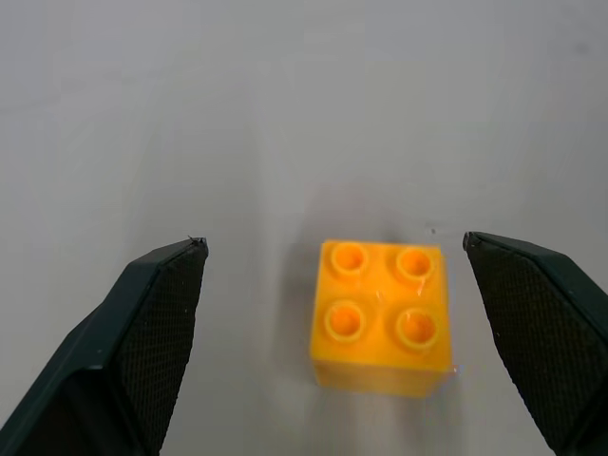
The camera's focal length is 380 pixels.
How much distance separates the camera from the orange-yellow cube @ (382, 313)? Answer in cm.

9.7 cm from the camera.

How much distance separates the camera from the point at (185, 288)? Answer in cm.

8.4 cm from the camera.

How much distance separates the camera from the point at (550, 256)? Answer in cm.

7.3 cm from the camera.

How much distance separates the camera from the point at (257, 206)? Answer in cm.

15.4 cm from the camera.

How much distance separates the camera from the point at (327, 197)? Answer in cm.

15.4 cm from the camera.

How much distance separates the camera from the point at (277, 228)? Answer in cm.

14.9 cm from the camera.

